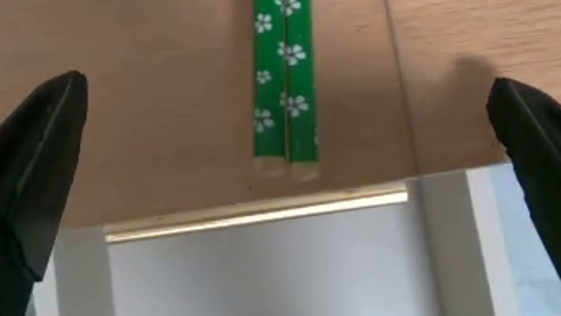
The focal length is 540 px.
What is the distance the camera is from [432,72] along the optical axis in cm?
15.4

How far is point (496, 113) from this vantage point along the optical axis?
5.53 inches

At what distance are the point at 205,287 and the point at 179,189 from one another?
403 mm

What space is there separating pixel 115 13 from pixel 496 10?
0.113 meters

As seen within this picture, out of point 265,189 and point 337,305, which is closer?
point 265,189

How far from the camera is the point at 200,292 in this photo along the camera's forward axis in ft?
1.742

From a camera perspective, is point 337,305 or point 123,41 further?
point 337,305

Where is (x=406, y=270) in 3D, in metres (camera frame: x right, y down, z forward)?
(0.120, 0.107, 0.536)

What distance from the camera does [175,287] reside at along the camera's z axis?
1.737 ft

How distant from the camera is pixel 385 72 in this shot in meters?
0.154

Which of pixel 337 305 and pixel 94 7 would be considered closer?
pixel 94 7

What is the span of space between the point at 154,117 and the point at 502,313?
347mm

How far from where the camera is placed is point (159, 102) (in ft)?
0.496

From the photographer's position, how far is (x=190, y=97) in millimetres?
152

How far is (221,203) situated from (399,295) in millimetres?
424

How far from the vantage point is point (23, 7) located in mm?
154

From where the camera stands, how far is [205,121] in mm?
151

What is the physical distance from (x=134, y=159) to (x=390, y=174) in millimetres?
70

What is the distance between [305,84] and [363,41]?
3.0 centimetres

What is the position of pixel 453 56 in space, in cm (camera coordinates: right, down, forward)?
(5.0, -2.9, 15.5)

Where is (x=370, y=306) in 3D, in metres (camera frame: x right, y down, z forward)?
(0.085, 0.141, 0.533)
